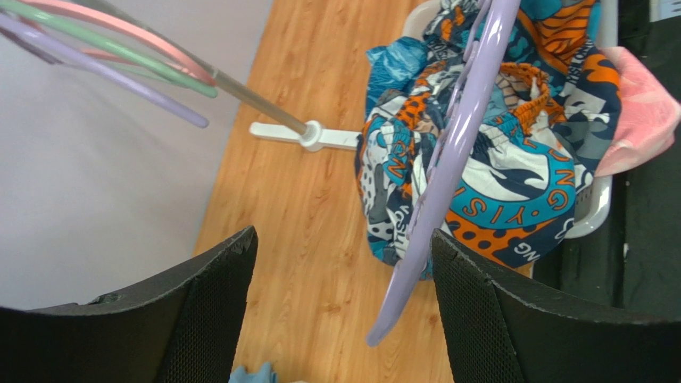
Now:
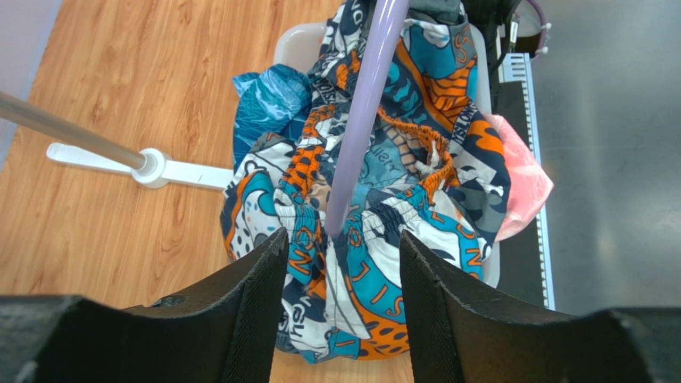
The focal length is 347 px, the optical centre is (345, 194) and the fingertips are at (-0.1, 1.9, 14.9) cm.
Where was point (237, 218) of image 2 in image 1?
[363, 157]
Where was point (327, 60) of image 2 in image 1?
[436, 19]
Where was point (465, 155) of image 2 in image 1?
[577, 92]
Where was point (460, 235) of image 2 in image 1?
[550, 157]
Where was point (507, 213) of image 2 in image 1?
[614, 140]
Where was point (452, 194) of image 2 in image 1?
[557, 130]
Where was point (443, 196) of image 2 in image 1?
[547, 132]
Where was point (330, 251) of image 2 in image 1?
[418, 157]
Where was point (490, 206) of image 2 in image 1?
[592, 133]
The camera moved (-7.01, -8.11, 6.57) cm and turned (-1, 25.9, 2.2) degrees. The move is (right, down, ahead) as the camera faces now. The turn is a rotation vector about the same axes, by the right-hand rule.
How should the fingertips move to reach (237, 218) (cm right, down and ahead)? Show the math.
Match in image 1: (363, 157)
Lens distortion: small
With the camera's turn undone = (363, 157) rotated by (1, -25.9, -2.2) degrees = (196, 150)
Parallax in y = 150 − 218 = -68 px
Pixels from centre = 150 − 194 = -44 px
Depth = (focal length × move down − pixels from centre × move ahead) / parallax = (347 × (-8.11) − (-44) × 6.57) / (-68) = (-2814.17 − (-289.08)) / (-68) = -2525.09 / (-68) = 37.1 cm
Right of the camera = (x − centre x) × depth / focal length = (237 − 345) × 37.1 / 347 = -11.5 cm
Down from the camera = (y − centre y) × depth / focal length = (218 − 194) × 37.1 / 347 = 2.6 cm
From the fingertips = (right, down, depth) − fingertips = (-11.5, 2.6, 37.1) − (-0.1, 1.9, 14.9) = (-11.4, 0.7, 22.2) cm
Between the fingers? no
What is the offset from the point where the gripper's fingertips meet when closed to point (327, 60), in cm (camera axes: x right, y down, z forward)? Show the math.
Match in image 1: (436, 19)
Lens distortion: small
With the camera's turn undone = (436, 19) rotated by (1, -25.9, -2.2) degrees = (269, 13)
Parallax in x = 269 − 327 = -58 px
Pixels from centre = 269 − 345 = -76 px
Depth = (focal length × move right − pixels from centre × move ahead) / parallax = (347 × (-7.01) − (-76) × 6.57) / (-58) = (-2432.47 − (-499.32)) / (-58) = -1933.15 / (-58) = 33.3 cm
Right of the camera = (x − centre x) × depth / focal length = (327 − 345) × 33.3 / 347 = -1.7 cm
Down from the camera = (y − centre y) × depth / focal length = (60 − 194) × 33.3 / 347 = -12.9 cm
From the fingertips = (right, down, depth) − fingertips = (-1.7, -12.9, 33.3) − (-0.1, 1.9, 14.9) = (-1.6, -14.8, 18.4) cm
Between the fingers? no
